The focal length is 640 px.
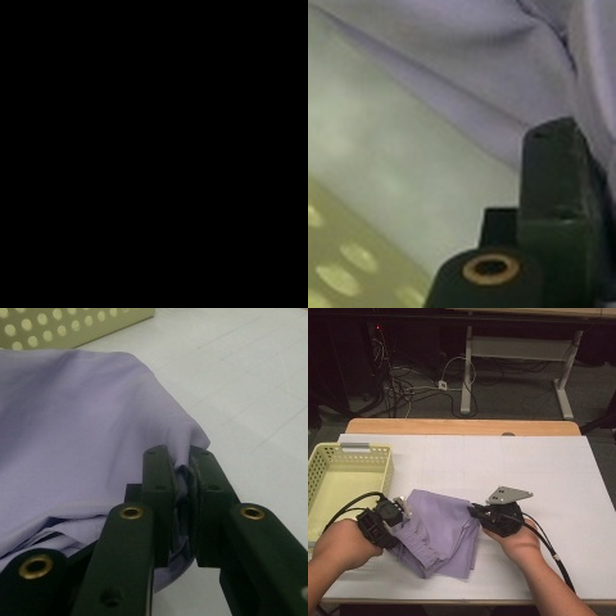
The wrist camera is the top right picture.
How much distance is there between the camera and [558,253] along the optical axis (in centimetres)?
8.0

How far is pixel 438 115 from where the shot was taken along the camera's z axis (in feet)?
0.516

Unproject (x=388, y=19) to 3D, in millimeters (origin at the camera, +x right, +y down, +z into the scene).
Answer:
(-13, -25, 124)

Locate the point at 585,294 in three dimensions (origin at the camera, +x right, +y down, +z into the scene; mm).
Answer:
(16, 18, 81)

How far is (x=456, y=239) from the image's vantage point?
0.161m

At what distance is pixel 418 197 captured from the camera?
16.1 centimetres

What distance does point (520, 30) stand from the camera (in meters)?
0.117

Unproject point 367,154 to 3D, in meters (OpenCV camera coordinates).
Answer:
(-0.022, 0.000, 0.161)

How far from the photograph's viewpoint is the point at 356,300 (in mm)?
125

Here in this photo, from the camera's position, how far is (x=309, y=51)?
159mm

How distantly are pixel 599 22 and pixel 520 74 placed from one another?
0.034m

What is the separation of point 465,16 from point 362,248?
2.36 inches

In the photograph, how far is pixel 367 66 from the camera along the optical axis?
0.517 feet

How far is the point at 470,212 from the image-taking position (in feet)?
0.525
